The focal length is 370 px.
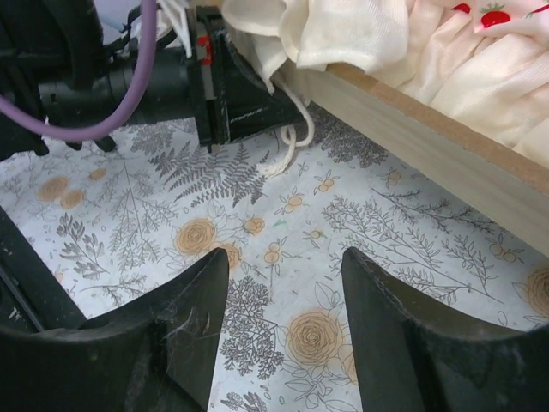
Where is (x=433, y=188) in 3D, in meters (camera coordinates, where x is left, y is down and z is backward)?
(-0.139, -0.015, -0.319)

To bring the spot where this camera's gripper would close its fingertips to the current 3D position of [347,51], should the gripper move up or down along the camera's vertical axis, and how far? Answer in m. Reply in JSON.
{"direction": "up", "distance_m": 0.114}

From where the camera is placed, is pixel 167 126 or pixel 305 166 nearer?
pixel 305 166

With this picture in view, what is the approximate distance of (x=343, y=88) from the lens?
25.4cm

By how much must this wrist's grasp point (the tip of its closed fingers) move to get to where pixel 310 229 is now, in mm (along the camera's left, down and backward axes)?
(-28, 1, -174)

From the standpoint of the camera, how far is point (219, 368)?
0.268 meters

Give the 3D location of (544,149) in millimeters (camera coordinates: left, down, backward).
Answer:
(-140, -29, -187)

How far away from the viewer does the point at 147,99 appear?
0.284 metres

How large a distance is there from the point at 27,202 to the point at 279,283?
0.329 metres

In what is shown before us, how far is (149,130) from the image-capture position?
0.470m

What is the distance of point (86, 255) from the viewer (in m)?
0.366

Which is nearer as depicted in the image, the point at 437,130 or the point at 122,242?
the point at 437,130

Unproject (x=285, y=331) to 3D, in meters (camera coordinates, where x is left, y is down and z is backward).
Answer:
(-0.008, 0.093, -0.273)

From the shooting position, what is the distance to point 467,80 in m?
0.210

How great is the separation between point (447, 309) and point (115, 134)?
18.97 inches

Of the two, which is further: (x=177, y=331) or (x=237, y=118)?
(x=237, y=118)

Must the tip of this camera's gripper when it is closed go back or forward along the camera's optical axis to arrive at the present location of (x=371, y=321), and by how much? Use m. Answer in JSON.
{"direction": "back", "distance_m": 0.051}

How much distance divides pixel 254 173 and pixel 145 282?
0.480 ft

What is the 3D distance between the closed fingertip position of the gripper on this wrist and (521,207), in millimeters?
128

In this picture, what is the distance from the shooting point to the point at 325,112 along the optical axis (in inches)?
16.29

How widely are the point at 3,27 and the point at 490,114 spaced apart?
29.2cm

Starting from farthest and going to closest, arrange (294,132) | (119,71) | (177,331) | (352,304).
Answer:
(294,132) > (119,71) > (352,304) > (177,331)

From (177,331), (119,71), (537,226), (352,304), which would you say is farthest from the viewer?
(119,71)

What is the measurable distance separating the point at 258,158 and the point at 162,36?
0.159m

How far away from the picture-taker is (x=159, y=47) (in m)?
0.275

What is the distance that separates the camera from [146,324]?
7.4 centimetres

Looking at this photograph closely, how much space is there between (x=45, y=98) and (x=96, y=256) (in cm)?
16.1
